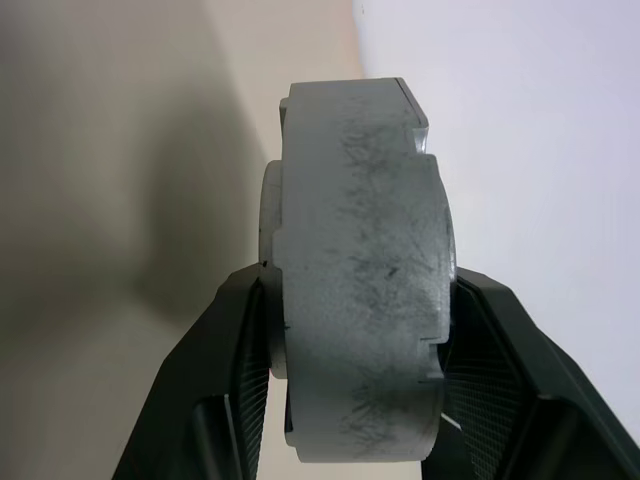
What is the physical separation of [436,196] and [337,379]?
3.7 centimetres

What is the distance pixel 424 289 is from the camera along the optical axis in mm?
68

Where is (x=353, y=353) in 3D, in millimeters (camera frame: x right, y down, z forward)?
(6, 19, 68)

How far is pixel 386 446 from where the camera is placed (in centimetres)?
7.7

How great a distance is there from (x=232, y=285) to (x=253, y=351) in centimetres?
1.6

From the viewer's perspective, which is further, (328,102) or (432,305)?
(328,102)

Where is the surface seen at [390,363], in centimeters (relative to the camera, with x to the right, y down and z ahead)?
(1.2, 2.1, 6.8)

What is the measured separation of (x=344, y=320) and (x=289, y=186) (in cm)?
2.7

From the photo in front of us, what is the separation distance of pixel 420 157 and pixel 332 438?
0.056m

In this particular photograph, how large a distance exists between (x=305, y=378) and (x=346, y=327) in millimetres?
12

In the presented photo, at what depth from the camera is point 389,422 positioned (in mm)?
73

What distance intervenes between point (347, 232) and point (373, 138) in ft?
0.071

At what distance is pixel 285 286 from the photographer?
0.225ft

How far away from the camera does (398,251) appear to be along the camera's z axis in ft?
0.226

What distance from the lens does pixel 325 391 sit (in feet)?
0.230

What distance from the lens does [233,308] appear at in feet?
0.235

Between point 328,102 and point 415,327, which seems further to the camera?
point 328,102

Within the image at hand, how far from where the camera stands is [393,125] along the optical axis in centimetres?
8.1

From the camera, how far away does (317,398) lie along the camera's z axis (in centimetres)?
7.1

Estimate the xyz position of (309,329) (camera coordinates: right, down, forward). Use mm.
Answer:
(-2, 15, 68)
